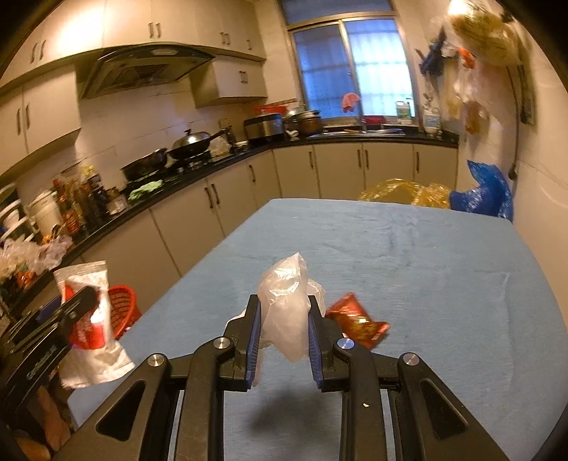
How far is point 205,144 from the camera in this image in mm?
1273

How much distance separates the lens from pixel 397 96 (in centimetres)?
145.6

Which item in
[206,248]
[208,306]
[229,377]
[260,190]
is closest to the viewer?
[229,377]

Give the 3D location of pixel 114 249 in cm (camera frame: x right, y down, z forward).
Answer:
(-68.1, 1.8, 70.8)

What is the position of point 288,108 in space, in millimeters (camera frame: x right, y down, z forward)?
(87, -1352, 1861)

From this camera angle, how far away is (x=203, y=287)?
1.122 ft

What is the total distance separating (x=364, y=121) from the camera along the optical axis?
1543mm

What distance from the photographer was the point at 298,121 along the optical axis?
173.4 centimetres

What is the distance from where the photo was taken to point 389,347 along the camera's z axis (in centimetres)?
19.8

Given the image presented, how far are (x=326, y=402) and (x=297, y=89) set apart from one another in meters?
2.294

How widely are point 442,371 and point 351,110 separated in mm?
1834

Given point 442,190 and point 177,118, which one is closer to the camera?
point 442,190

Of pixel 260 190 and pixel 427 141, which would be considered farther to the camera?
pixel 260 190

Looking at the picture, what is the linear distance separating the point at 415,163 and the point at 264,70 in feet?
5.660

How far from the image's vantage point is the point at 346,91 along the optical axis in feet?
5.458

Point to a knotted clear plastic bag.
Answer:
(286, 312)

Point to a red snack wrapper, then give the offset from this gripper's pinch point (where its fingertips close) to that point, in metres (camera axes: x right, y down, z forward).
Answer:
(359,321), offset (0.081, 0.043, 0.076)

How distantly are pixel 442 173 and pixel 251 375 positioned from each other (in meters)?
1.618

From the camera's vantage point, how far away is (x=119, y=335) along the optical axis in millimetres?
255
